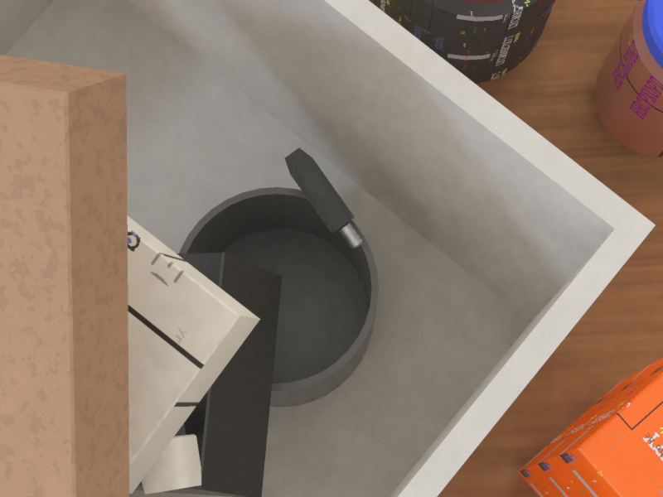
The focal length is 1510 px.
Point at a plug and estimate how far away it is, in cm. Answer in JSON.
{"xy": [321, 195], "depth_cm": 63.3}
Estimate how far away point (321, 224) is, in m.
0.69
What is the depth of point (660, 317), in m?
0.72
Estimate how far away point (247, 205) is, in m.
0.66
